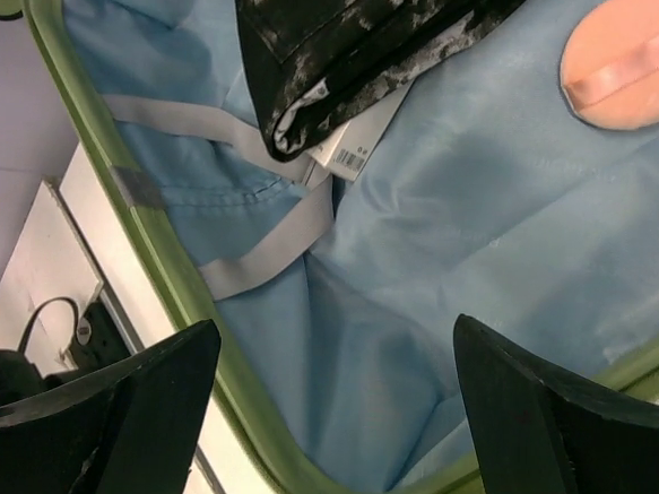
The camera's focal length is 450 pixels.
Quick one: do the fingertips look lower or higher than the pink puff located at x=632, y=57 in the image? lower
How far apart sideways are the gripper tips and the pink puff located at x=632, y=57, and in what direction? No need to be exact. 0.14 metres right
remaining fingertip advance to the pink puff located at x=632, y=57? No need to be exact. 0.13 metres
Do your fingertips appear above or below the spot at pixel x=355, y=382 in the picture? above
